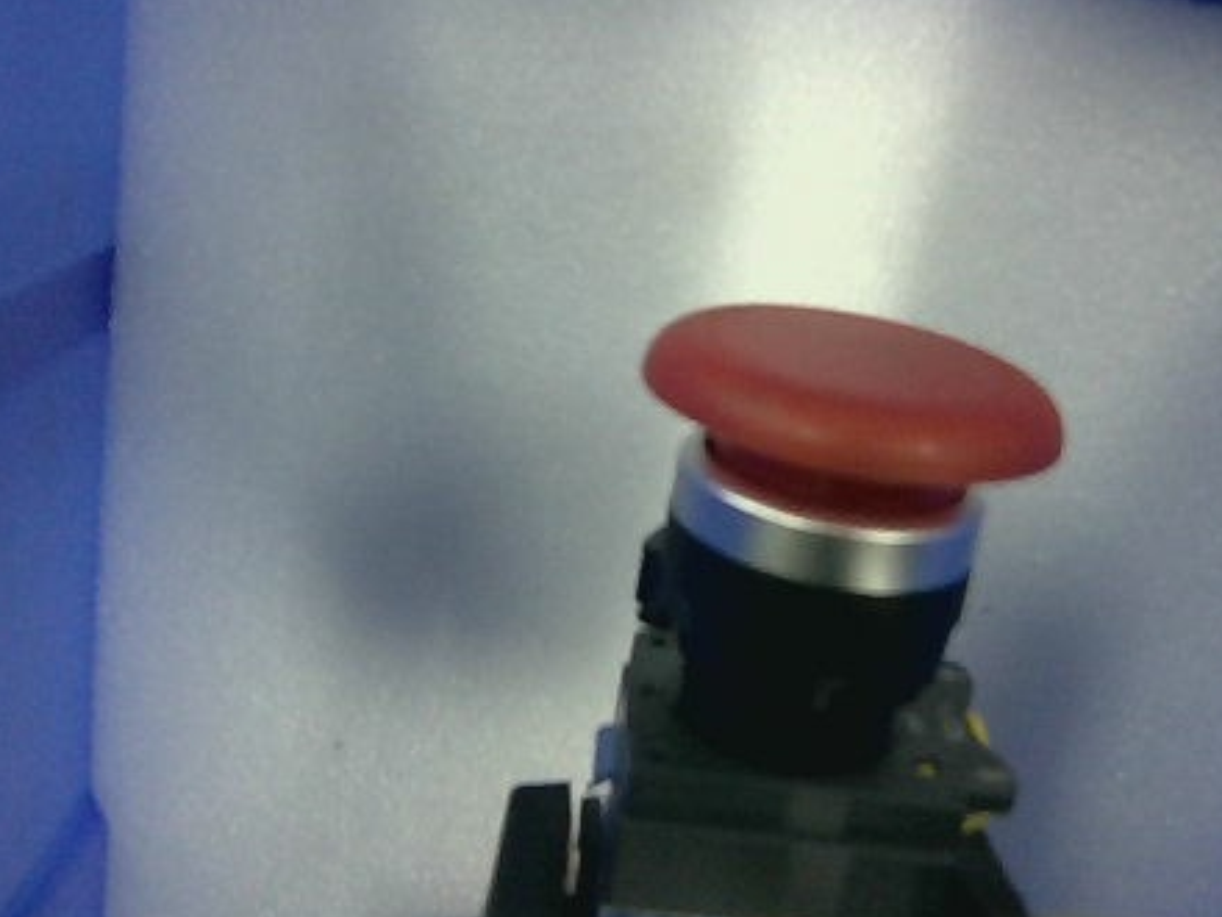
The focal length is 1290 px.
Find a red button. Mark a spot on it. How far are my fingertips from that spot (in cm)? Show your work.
Where the fingertips would meet: pixel (734, 859), depth ≈ 16.0 cm
Red button: pixel (840, 415), depth ≈ 11.6 cm
Forward = object depth - fingertip depth = 11.6 - 16.0 = -4.4 cm
Right of the fingertips ≈ 0.6 cm
Down from the fingertips ≈ -5.6 cm
Total distance = sqrt(forward^2 + right^2 + down^2) = sqrt((-4.4)^2 + 0.6^2 + (-5.6)^2) = 7.1 cm
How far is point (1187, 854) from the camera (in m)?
0.190
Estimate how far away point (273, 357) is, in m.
0.168
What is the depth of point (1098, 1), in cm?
15.6
